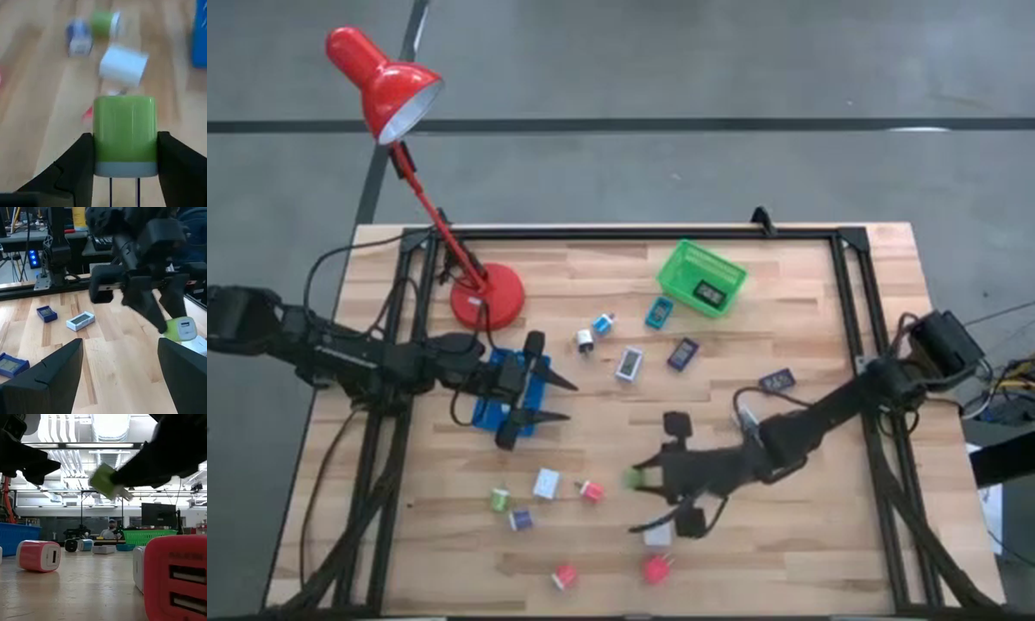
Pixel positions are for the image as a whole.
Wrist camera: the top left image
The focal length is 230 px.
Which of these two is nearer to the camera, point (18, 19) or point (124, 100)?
point (124, 100)

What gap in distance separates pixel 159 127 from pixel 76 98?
0.09 meters

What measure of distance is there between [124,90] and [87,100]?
4.4cm

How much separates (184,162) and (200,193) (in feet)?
0.04

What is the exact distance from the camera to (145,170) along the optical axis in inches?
3.86

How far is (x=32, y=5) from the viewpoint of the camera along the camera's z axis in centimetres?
37.1

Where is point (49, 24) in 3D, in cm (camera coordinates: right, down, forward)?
(-7.7, -11.3, 33.9)

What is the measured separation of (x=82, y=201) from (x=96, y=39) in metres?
0.28

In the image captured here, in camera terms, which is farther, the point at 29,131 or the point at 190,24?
the point at 190,24

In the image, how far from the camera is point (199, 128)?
237 millimetres

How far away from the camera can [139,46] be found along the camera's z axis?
32.2 centimetres

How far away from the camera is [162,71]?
0.29 metres

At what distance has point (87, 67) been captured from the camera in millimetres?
284

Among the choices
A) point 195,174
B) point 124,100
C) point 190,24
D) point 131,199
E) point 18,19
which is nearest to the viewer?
point 195,174

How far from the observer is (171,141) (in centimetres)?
9.5

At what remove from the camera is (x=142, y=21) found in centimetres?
36.6

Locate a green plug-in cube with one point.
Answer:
(124, 132)

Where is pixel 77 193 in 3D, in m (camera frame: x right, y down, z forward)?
(-0.007, 0.025, 0.066)
